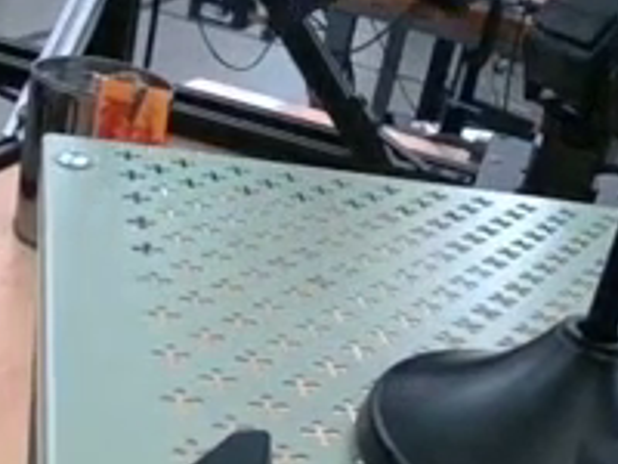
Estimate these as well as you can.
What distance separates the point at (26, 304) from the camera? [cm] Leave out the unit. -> 49.5
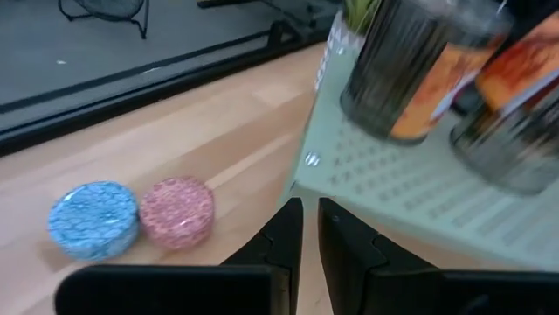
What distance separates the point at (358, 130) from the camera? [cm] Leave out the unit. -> 21.2
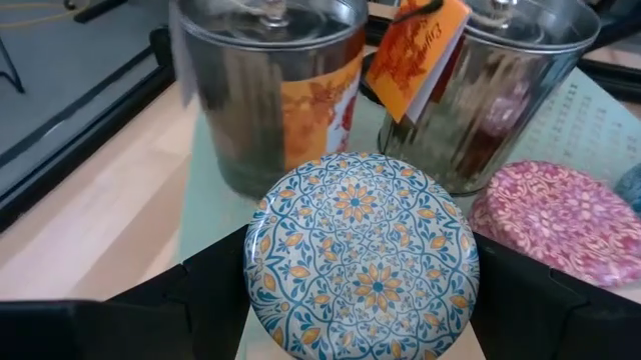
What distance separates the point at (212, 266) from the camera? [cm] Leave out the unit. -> 7.4
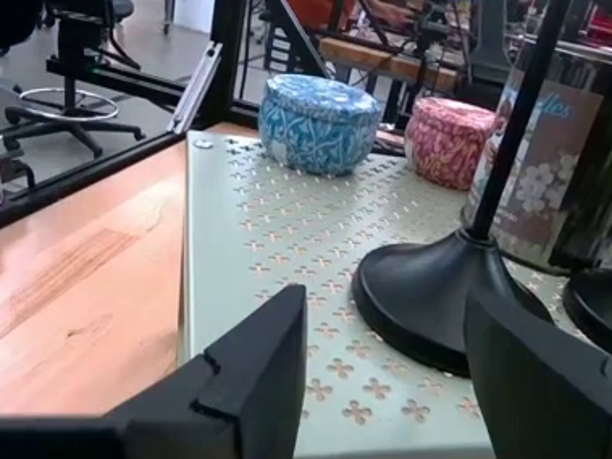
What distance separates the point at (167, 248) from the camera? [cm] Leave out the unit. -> 45.2
